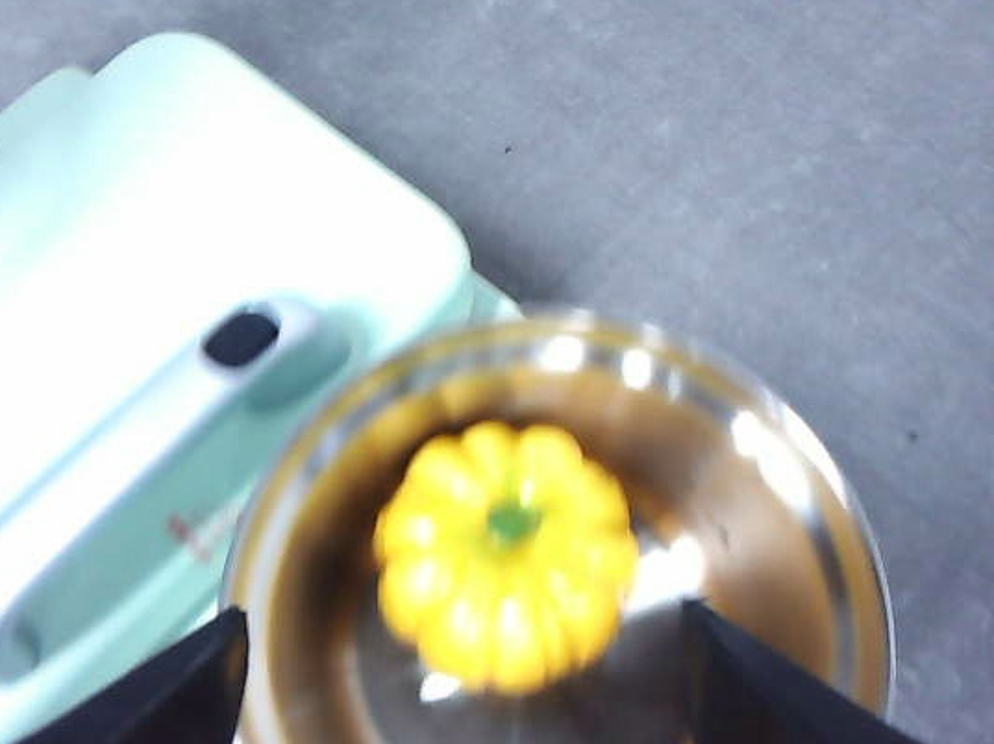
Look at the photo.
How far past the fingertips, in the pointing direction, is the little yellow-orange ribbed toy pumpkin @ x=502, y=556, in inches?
4.0 in
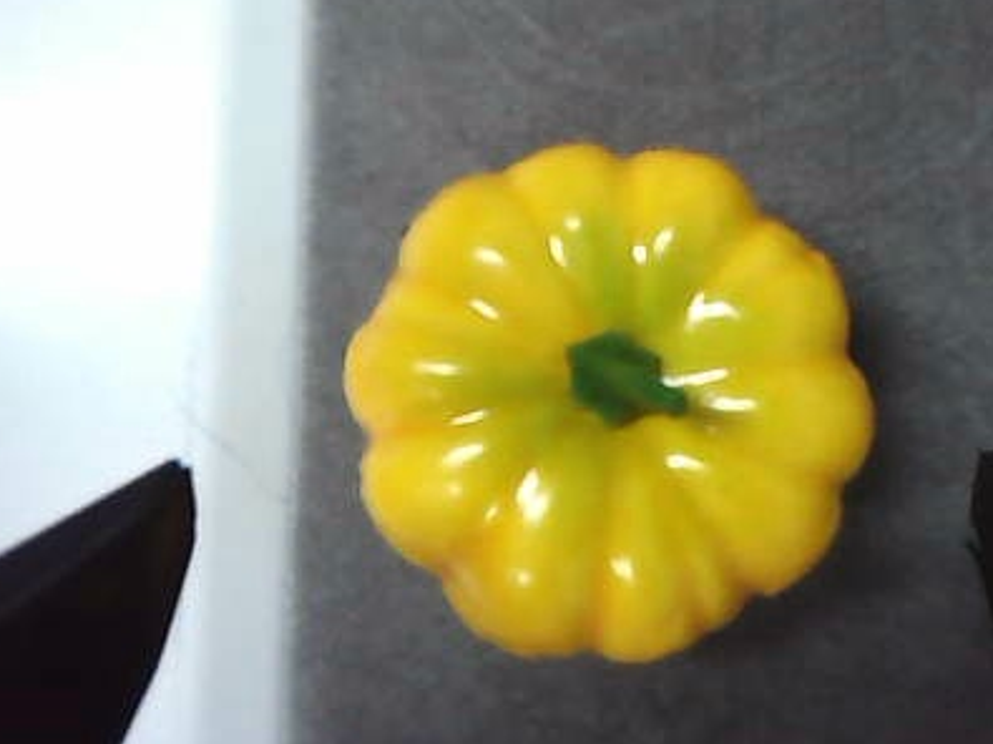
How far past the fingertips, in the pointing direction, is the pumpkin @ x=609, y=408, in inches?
1.4 in
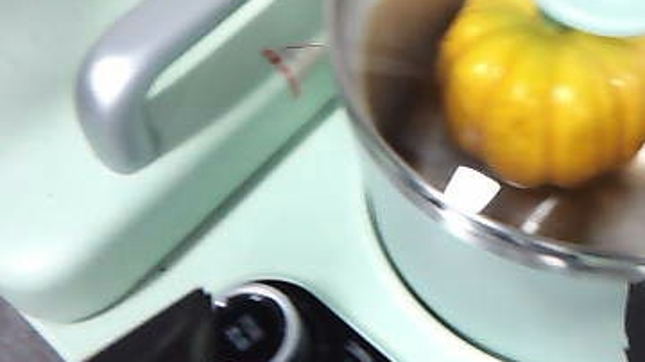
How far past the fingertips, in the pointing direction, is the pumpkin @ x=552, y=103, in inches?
5.5 in
